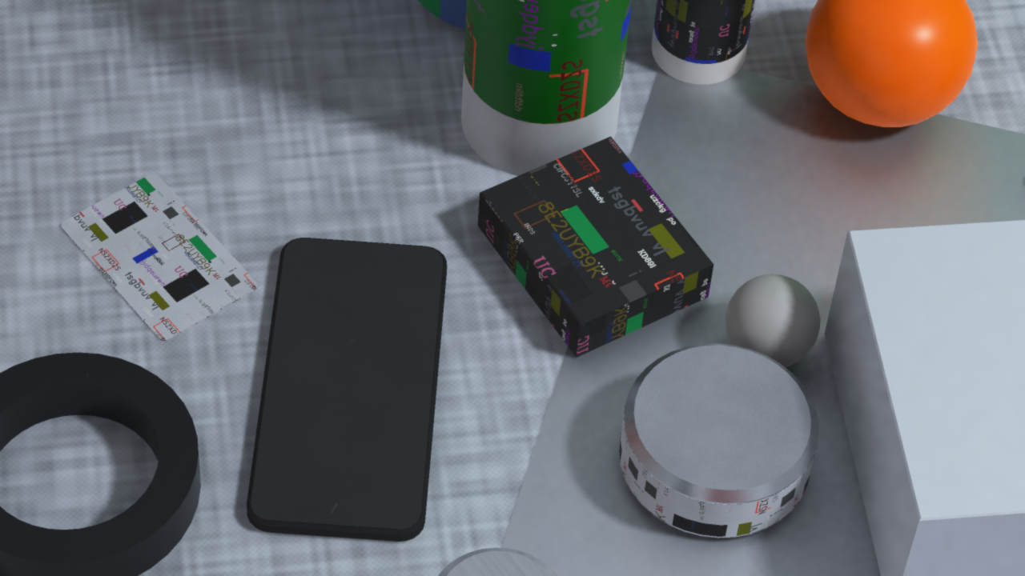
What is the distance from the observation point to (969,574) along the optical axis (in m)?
1.16

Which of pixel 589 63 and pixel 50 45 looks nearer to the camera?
pixel 589 63

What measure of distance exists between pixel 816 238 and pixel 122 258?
0.33 m

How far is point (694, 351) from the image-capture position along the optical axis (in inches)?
47.98

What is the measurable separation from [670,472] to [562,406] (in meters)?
0.08

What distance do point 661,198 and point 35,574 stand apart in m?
0.35

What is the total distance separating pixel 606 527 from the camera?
1201mm

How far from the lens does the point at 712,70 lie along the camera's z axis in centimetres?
135.7

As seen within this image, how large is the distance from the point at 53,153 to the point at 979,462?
0.47 metres

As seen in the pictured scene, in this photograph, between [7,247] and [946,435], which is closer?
[946,435]

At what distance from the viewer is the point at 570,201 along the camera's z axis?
4.200ft

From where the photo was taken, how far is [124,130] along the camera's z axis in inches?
52.32

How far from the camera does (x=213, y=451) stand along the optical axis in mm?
1217

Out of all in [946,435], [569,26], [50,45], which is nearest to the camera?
[946,435]

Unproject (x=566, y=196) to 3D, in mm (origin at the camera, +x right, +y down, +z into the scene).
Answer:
(25, -43, 1282)

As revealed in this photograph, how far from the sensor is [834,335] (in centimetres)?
125.0

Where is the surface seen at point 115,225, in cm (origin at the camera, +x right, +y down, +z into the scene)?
(-18.5, -2.9, 129.2)
